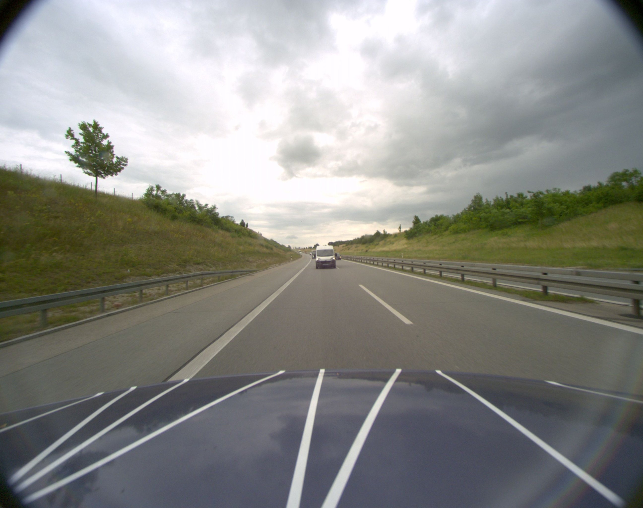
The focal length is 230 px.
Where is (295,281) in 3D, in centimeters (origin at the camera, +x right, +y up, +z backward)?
(-167, -154, -1381)

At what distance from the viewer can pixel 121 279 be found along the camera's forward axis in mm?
10423

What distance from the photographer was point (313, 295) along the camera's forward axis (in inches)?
356

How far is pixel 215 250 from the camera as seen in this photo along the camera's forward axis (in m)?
23.9

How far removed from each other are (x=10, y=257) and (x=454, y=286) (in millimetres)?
17062

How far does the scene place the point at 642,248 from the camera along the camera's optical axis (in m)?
17.7

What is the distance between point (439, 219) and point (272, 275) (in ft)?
232

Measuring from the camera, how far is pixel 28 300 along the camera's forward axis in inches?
264

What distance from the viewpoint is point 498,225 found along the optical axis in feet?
130

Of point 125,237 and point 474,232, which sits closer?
point 125,237

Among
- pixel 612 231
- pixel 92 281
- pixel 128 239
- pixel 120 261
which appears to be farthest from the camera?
pixel 612 231

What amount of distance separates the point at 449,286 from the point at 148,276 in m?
14.9

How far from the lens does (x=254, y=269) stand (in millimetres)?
23519

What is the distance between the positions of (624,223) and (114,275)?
41664 mm

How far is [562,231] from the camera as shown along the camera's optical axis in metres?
27.1

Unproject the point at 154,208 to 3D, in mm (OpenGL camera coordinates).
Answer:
(-18754, 5384, -25154)

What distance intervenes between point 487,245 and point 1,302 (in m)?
43.4

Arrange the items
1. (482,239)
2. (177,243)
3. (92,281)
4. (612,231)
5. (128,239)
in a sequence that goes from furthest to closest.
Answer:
1. (482,239)
2. (612,231)
3. (177,243)
4. (128,239)
5. (92,281)

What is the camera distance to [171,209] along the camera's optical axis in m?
26.6

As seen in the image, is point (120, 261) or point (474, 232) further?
point (474, 232)

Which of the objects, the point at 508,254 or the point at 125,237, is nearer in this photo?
the point at 125,237

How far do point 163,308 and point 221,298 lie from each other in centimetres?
194

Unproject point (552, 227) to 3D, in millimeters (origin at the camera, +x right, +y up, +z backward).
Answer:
(29638, 3692, -29110)
